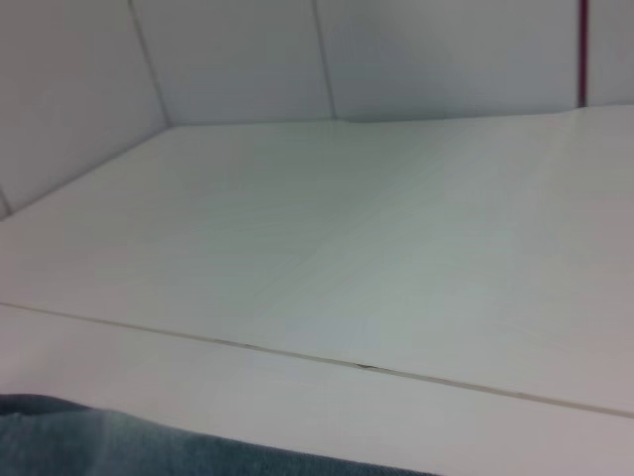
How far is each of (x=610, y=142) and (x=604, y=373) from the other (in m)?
0.434

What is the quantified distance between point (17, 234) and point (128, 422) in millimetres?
561

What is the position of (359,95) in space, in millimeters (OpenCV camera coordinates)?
(60, -242, 1010)

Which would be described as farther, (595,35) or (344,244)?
(595,35)

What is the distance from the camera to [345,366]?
0.466 metres

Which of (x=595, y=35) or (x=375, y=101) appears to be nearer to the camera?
(x=595, y=35)

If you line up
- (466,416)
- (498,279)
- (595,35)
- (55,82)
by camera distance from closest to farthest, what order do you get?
(466,416) < (498,279) < (595,35) < (55,82)

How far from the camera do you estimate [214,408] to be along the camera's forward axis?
0.454m

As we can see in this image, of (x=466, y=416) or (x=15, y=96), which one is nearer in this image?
(x=466, y=416)

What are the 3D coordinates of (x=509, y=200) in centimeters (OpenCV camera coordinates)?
(20.5, -4.3, 66.1)

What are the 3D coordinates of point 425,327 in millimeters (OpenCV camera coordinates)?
(83, 72, 490)

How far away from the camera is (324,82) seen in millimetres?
1025

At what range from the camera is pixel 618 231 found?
56.2 centimetres

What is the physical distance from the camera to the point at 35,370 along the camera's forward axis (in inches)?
21.66

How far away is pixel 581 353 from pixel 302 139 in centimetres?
66.9

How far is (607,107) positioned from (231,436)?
2.338ft

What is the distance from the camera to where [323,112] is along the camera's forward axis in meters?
1.056

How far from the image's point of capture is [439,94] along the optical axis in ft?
3.114

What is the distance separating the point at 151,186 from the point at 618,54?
70.2 cm

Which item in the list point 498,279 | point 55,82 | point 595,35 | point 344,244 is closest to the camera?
point 498,279

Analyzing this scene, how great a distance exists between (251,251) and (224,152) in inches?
15.80

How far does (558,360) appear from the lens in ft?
1.401

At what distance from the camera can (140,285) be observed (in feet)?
2.165
